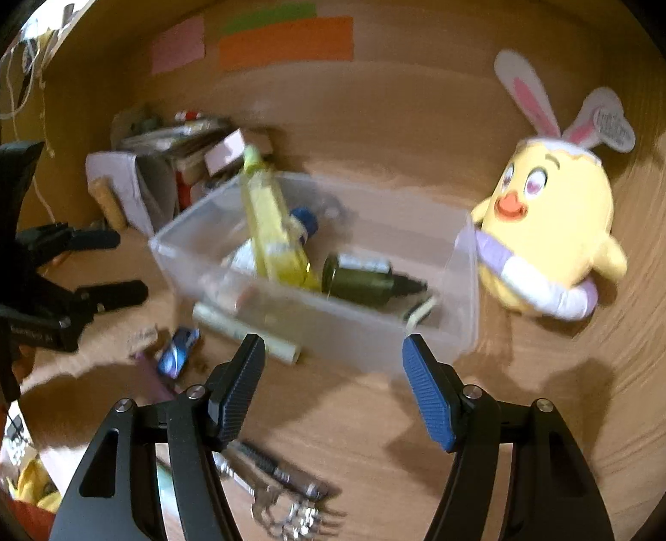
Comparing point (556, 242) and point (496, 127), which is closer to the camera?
point (556, 242)

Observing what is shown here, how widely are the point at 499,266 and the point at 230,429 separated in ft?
0.665

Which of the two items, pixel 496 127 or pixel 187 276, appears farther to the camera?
pixel 496 127

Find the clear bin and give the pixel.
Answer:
[336,327]

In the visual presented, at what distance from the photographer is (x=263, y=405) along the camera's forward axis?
17.1cm

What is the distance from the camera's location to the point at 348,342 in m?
0.167

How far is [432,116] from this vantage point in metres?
0.262

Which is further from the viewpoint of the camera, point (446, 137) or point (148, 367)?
point (446, 137)

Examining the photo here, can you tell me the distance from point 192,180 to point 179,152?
0.157ft

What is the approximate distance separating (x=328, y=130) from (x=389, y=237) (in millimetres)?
168

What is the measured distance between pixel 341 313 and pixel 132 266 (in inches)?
12.20

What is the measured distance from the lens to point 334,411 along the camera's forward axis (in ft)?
0.556

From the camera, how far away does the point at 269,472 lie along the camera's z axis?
0.132m

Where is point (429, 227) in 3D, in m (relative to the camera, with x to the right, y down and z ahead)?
(0.101, -0.046, 0.264)

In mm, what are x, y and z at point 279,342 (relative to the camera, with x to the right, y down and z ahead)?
(-42, 56, 197)

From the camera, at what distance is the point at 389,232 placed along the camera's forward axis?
288mm

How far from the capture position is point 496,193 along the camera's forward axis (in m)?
0.223

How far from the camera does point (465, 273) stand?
186 millimetres
